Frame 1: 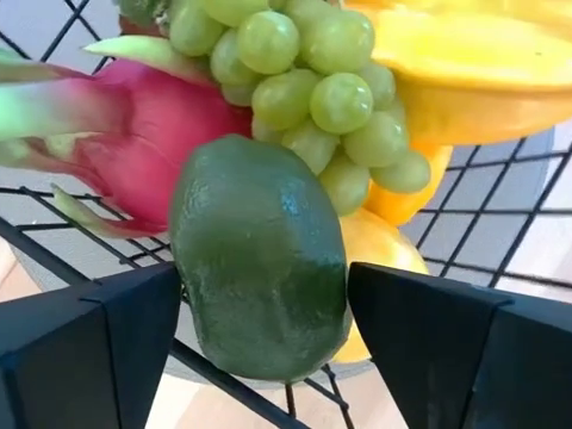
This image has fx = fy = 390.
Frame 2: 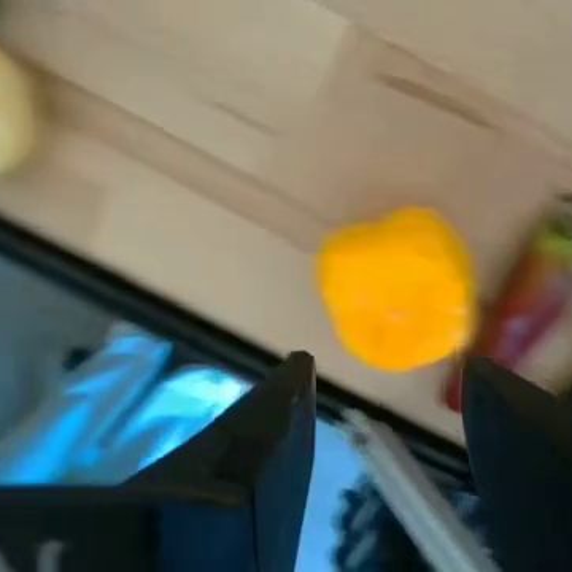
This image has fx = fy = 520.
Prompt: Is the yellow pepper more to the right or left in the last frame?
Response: right

